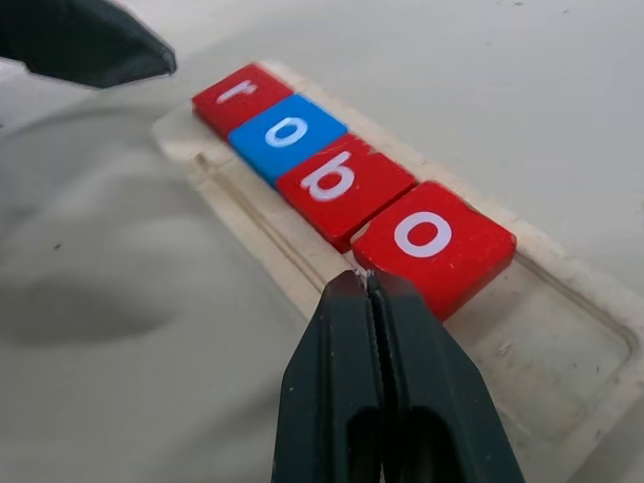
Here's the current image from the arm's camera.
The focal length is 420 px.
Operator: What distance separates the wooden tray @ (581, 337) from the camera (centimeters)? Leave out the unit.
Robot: 9.2
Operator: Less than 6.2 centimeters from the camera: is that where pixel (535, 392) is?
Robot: No.
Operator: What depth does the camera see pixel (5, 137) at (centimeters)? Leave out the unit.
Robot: 18.2
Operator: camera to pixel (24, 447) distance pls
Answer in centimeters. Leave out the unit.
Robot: 10.3
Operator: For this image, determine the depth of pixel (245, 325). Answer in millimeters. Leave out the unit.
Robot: 113
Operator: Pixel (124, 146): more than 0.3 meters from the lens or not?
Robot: No.
